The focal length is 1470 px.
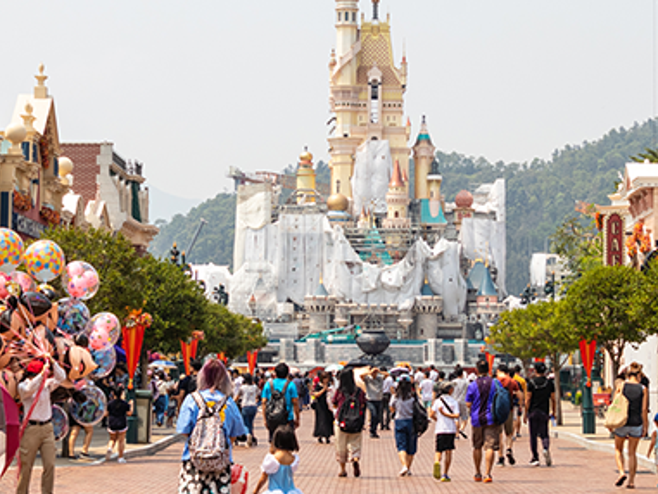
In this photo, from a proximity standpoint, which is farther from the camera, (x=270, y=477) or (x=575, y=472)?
(x=575, y=472)

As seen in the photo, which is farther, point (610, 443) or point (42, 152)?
point (42, 152)

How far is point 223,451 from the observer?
12.5 metres

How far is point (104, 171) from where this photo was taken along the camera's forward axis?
7777cm

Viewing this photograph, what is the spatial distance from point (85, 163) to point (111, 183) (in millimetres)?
1804

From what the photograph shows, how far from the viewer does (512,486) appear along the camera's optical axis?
2125 cm

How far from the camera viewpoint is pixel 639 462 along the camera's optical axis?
2616cm

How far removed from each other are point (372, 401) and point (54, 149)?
949 inches

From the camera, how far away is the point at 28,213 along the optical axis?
166 feet

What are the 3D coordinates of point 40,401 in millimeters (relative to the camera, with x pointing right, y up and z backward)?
(-3263, -1748, -16783)

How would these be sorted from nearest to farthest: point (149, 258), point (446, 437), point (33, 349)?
point (33, 349), point (446, 437), point (149, 258)

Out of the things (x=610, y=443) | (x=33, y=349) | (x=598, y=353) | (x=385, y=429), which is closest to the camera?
(x=33, y=349)

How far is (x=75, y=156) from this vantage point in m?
77.7

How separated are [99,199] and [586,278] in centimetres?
3769

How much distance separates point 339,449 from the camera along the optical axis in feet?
75.2

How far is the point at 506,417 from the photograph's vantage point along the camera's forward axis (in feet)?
74.1

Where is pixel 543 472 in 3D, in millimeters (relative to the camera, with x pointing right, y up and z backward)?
(3556, -3742, -24376)

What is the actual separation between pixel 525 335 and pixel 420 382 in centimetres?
1968

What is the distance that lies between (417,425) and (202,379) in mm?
10399

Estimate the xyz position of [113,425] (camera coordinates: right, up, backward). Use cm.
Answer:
(-368, -305, -2526)

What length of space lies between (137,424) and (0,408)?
15.3 metres

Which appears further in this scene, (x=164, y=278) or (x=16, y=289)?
(x=164, y=278)

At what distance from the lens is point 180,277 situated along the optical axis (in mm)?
56689
